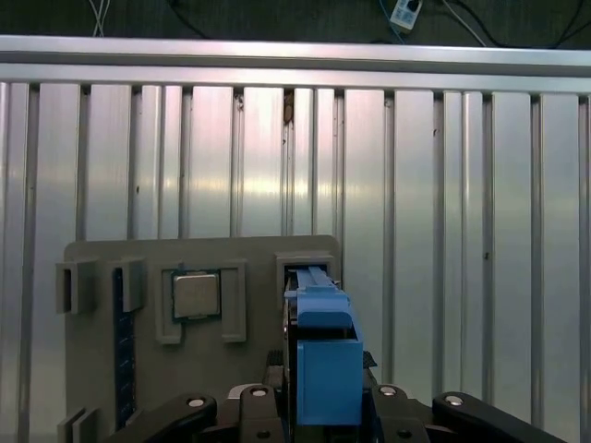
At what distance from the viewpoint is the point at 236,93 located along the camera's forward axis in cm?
29.5

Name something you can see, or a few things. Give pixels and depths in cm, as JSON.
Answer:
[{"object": "holder", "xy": [102, 370], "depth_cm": 27.1}, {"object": "thin memory stick", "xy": [121, 361], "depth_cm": 25.4}, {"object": "processor chip", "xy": [197, 295], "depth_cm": 26.6}]

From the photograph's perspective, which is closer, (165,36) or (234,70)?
(234,70)

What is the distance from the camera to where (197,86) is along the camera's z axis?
291 millimetres

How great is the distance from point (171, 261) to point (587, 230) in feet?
1.09

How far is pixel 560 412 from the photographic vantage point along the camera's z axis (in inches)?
11.31

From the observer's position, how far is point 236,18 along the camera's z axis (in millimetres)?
1134

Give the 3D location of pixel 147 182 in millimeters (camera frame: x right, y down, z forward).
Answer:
(-114, -34, 286)

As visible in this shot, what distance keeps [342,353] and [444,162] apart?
0.22 meters

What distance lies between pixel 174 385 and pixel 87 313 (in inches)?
3.32

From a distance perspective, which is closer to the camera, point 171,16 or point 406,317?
point 406,317

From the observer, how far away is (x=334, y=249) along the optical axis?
0.913 ft

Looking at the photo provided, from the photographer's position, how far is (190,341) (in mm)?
273

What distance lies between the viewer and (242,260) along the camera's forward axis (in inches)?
10.69

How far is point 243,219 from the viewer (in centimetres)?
28.5

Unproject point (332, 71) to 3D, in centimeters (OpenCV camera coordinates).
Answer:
(3.1, -12.3, 29.1)

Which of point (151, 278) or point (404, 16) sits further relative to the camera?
point (404, 16)

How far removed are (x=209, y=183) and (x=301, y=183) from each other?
0.07 m
